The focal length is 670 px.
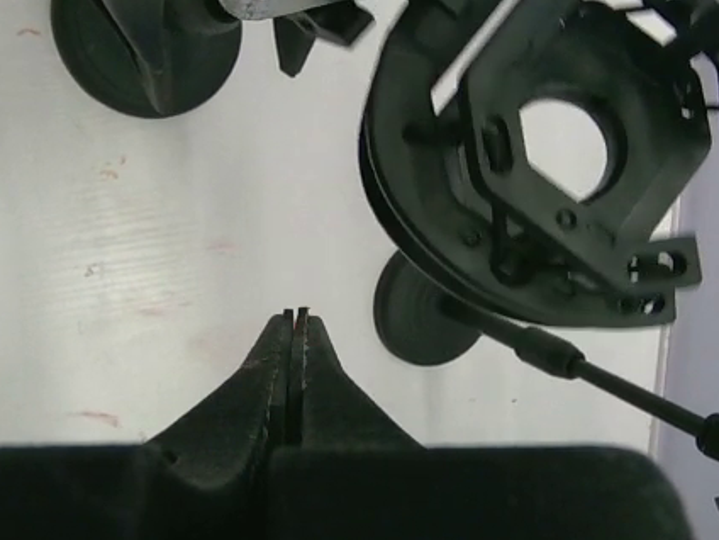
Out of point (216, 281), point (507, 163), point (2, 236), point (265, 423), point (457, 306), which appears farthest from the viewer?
point (457, 306)

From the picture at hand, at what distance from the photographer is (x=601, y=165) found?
600mm

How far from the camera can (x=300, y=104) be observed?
1.461ft

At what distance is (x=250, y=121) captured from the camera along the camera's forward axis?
1.415 feet

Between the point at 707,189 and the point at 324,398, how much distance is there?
0.66 metres

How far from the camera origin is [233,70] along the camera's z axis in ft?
1.37

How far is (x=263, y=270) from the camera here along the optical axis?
1.517 ft

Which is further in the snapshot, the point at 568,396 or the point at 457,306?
the point at 568,396

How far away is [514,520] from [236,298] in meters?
0.43

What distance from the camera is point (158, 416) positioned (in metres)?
0.45

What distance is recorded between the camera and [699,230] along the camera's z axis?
2.206 ft

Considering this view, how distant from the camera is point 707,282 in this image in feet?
2.21

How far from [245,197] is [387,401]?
21.0 cm

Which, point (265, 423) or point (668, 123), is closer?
point (265, 423)

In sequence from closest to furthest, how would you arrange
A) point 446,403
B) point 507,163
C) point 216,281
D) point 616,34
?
1. point 507,163
2. point 616,34
3. point 216,281
4. point 446,403

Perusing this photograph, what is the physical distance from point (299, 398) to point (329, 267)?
39.4 cm

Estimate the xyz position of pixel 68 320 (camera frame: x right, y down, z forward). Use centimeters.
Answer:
(-18.1, 3.1, 40.5)

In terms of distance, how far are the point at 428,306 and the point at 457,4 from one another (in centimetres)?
37.7

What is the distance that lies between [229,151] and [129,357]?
5.88 inches

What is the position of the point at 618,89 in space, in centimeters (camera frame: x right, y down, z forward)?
(7.0, -4.9, 18.2)

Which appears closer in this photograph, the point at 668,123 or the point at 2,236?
the point at 668,123

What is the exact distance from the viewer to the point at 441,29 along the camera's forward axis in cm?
15.6

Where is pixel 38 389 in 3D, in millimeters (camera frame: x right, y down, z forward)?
(-201, 75, 407)
